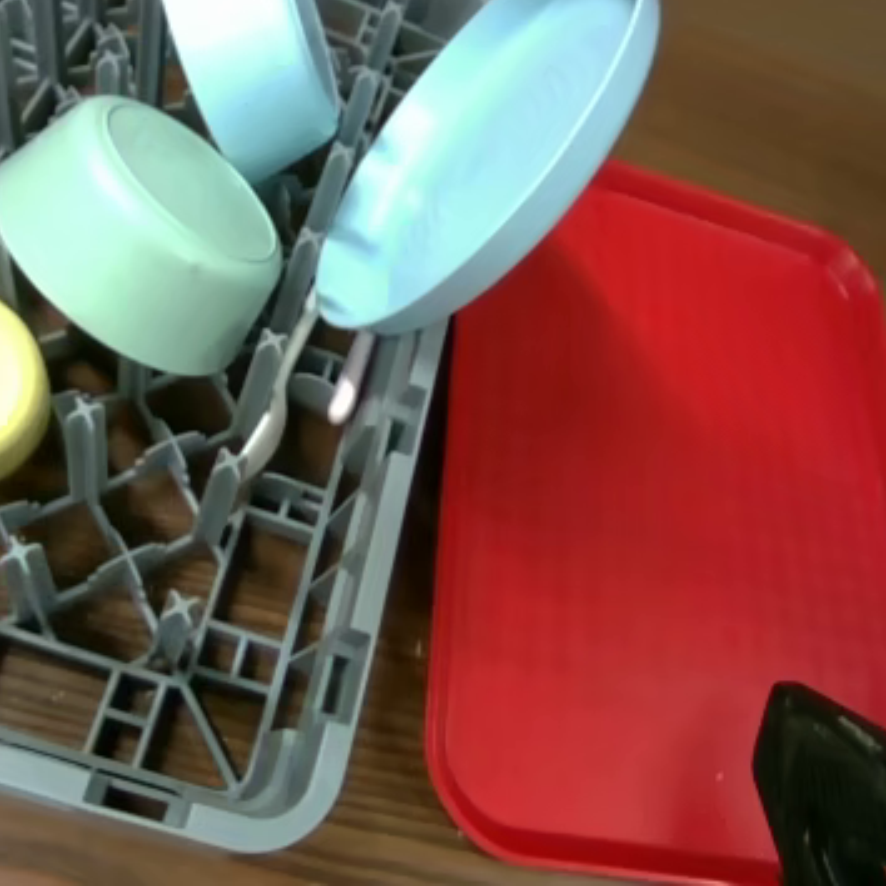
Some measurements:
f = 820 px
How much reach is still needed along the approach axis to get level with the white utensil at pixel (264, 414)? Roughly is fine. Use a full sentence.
Along the gripper's pointing direction, the white utensil at pixel (264, 414) lies ahead of the fingertips by 24 cm.
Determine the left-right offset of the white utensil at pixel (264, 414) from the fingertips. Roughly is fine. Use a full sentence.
The lateral move that lines the hand up with the white utensil at pixel (264, 414) is 4 cm left.
